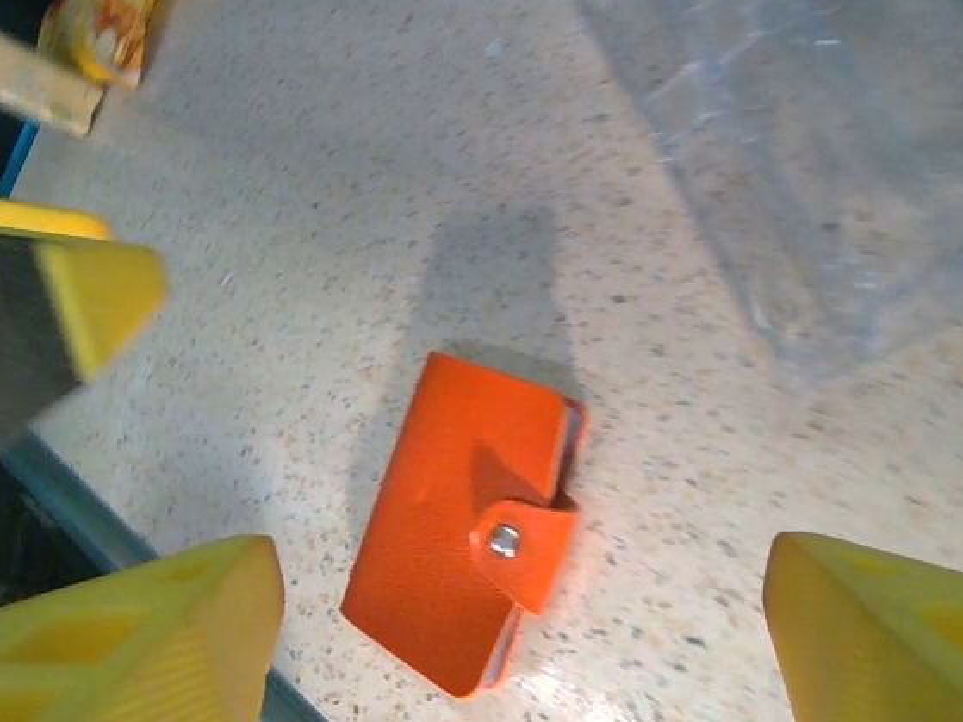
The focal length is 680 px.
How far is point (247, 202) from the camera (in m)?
0.372
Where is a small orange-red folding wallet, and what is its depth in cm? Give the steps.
Position in the image: (472, 519)
Endpoints: (420, 671), (522, 382)
Size in the image = √((522 - 420)² + (671 - 382)²) = 306 px
True size ≈ 9.9 cm
Distance from the camera = focal length · true size / size in the image = 680 · 9.9 / 306 = 22.0 cm
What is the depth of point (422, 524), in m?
0.237
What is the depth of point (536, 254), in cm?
26.1
